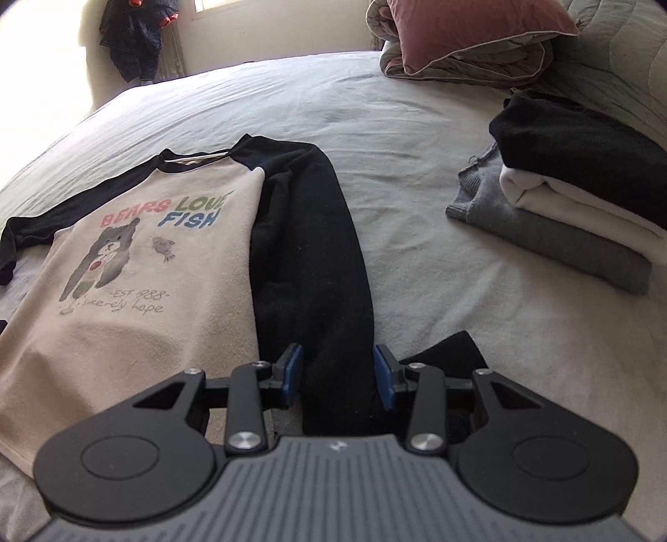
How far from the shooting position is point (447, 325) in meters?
0.189

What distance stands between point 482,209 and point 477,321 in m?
0.108

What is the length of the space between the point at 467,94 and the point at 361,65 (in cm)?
46.7

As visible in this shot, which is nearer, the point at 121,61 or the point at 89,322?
the point at 89,322

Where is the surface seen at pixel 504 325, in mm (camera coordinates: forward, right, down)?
(184, 113, 33)

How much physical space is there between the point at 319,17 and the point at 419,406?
8.358 ft

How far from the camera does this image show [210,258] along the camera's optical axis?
0.755ft

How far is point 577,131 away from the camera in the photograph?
0.573 ft

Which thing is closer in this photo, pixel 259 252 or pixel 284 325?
pixel 284 325

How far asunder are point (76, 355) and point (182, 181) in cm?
26.5

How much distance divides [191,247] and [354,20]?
2354 mm

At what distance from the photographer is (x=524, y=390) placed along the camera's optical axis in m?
0.071

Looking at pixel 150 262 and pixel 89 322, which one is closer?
pixel 89 322

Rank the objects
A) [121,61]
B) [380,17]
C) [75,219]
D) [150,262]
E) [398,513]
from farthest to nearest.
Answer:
[121,61] → [380,17] → [75,219] → [150,262] → [398,513]

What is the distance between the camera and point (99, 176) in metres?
0.439

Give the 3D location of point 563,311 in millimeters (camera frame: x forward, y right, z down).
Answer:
(185, 170, 26)

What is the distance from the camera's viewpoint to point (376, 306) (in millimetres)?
205

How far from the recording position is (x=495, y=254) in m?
0.231

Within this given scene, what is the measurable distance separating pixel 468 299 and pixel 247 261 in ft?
0.505

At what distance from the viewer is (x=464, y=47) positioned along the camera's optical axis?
0.469m

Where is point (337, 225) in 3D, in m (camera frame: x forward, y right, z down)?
(0.251, 0.002, -0.042)

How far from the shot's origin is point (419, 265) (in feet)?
0.750

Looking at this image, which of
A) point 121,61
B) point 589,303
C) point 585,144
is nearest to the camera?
point 585,144
